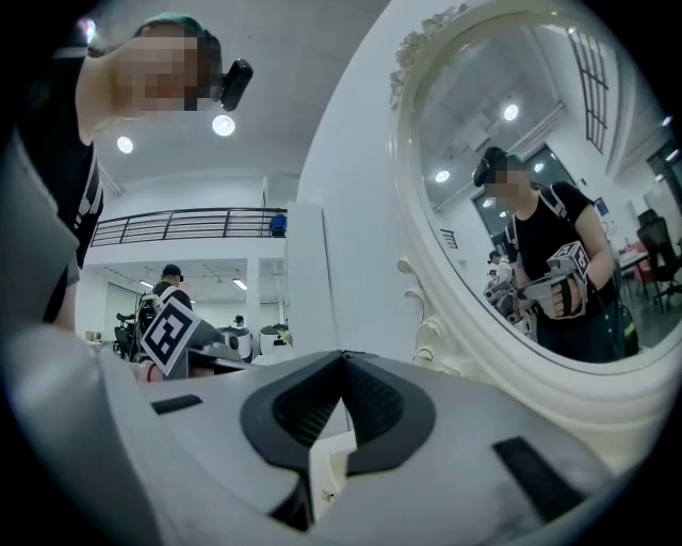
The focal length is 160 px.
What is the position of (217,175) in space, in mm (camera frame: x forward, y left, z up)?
(3502, 3543, 2681)

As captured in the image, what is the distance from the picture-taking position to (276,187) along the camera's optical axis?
4.24 m

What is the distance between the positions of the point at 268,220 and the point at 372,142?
3.57 meters

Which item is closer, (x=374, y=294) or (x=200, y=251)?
(x=374, y=294)

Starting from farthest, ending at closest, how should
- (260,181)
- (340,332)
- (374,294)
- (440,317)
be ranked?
(260,181)
(340,332)
(374,294)
(440,317)

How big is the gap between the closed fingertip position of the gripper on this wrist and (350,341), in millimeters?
673

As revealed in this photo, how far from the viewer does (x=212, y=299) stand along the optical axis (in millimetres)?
4298

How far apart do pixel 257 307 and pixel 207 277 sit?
7.327ft

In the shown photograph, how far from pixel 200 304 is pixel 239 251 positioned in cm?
323.6

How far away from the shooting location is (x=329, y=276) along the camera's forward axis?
993 millimetres

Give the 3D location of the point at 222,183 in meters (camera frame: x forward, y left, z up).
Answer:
(3.514, 3.320, 2.366)

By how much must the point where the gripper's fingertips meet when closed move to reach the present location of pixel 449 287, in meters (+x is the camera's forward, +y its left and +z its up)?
(0.103, -0.163, 0.027)

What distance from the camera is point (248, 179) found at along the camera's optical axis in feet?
12.61

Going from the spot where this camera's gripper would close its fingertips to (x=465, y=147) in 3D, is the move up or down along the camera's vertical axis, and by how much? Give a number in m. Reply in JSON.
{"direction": "up", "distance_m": 0.271}

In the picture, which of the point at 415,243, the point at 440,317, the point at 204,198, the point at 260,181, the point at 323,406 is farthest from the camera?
the point at 260,181

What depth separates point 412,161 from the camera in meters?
0.29

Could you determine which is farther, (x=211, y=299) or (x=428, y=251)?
(x=211, y=299)

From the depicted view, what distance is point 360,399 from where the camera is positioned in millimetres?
80

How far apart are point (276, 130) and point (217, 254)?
3.46 m

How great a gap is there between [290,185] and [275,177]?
50.4 cm

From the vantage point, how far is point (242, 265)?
3.16 m

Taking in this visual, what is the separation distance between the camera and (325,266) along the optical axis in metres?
1.02

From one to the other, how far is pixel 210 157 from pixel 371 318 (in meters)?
5.49

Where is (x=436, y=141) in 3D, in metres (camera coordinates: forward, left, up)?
(0.248, -0.192, 0.262)

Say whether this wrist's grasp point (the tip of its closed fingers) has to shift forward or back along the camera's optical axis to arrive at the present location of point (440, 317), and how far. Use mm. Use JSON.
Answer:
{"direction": "forward", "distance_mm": 119}

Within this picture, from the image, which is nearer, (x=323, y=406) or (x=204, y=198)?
(x=323, y=406)

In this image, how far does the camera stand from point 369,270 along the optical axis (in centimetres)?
55.6
